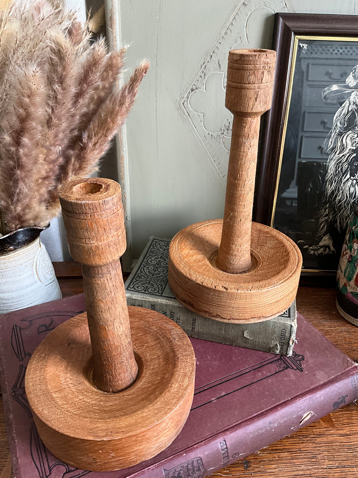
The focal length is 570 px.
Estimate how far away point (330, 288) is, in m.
0.712
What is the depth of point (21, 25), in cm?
50.9
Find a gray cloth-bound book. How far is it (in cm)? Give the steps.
Position in the image: (195, 324)
Edges: (130, 273), (291, 350)
Span in the image = sqrt((291 - 130)**2 + (350 - 273)**2) = 178 px
Physical span ~ 17.8 cm
Distance from the camera = focal length * physical span / span in the image = 570 * 17.8 / 178 = 57.0 cm
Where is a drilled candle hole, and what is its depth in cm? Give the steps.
Position in the image: (88, 188)
Edges: (73, 189), (102, 187)
Span in the image = sqrt((102 - 73)**2 + (189 - 187)**2) = 29 px
Physical span ~ 2.0 cm
Distance from the camera = focal length * physical span / span in the image = 570 * 2.0 / 29 = 39.3 cm
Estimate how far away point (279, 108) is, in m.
0.614
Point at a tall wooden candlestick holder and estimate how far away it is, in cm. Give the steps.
Position in the image: (108, 352)
Edges: (94, 177), (115, 469)
Span in the image = sqrt((115 - 94)**2 + (469 - 177)**2) = 293 px
Physical span ~ 22.4 cm
Distance from the camera = focal length * physical span / span in the image = 570 * 22.4 / 293 = 43.6 cm
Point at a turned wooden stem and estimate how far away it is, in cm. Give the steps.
Position in the image: (243, 149)
Edges: (231, 271), (252, 49)
Span in the image = sqrt((252 - 231)**2 + (271 - 49)**2) = 223 px
Physical span ~ 19.8 cm
Distance from the camera = focal length * physical span / span in the image = 570 * 19.8 / 223 = 50.6 cm
